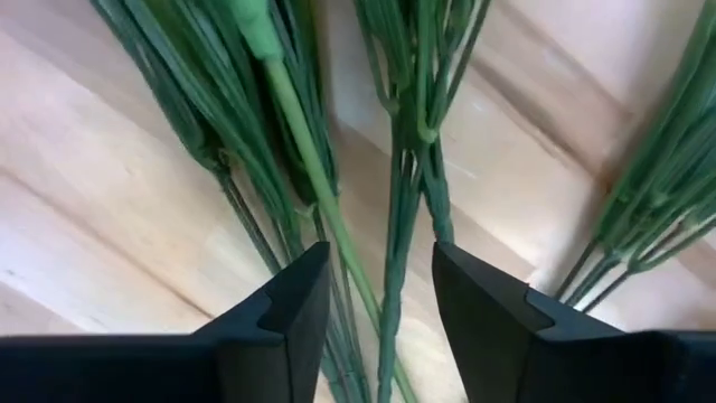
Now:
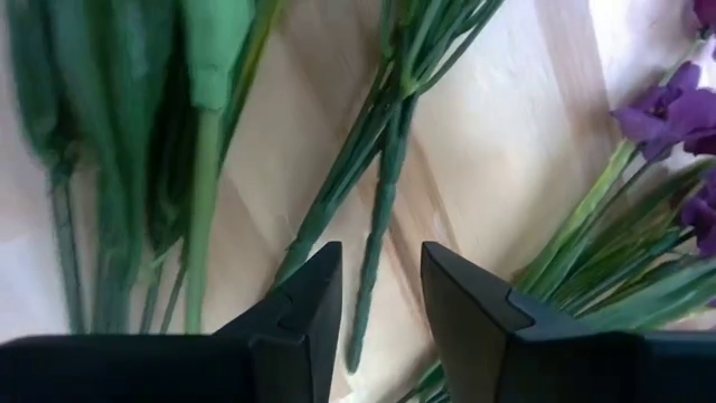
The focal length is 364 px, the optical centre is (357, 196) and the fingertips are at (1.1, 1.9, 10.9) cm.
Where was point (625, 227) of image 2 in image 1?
out of view
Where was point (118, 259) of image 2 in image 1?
[284, 215]
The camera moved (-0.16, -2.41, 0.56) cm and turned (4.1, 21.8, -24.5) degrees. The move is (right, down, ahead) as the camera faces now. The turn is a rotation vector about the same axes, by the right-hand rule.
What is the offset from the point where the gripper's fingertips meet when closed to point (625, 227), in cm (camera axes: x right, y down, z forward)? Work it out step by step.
Same point in image 1: out of view, so can't triangulate
Depth by eye ~ 13.7 cm
Right of the camera ~ 10.3 cm
Down from the camera ~ 1.2 cm
From the fingertips = (right, down, depth) - fingertips = (10.3, 1.2, 13.7) - (1.1, 1.9, 10.9) = (9.2, -0.7, 2.8) cm
Between the fingers? no
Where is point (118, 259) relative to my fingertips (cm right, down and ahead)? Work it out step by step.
Same point in image 1: (284, 215)
Lens distortion: small
Without the rotation = (284, 215) rotated by (-4.1, -21.8, 24.5) degrees = (116, 176)
Shift in y = 176 - 259 = -83 px
Pixels from centre = 176 - 196 = -20 px
Depth = (focal length * move down - pixels from centre * move ahead) / shift = (364 * (-2.41) - (-20) * 0.56) / (-83) = (-877.24 - (-11.2)) / (-83) = -866.04 / (-83) = 10.4 cm
Right of the camera = (x - centre x) * depth / focal length = (118 - 357) * 10.4 / 364 = -6.8 cm
Down from the camera = (y - centre y) * depth / focal length = (259 - 196) * 10.4 / 364 = 1.8 cm
From the fingertips = (right, down, depth) - fingertips = (-6.8, 1.8, 10.4) - (1.1, 1.9, 10.9) = (-7.9, -0.1, -0.5) cm
Between the fingers? no
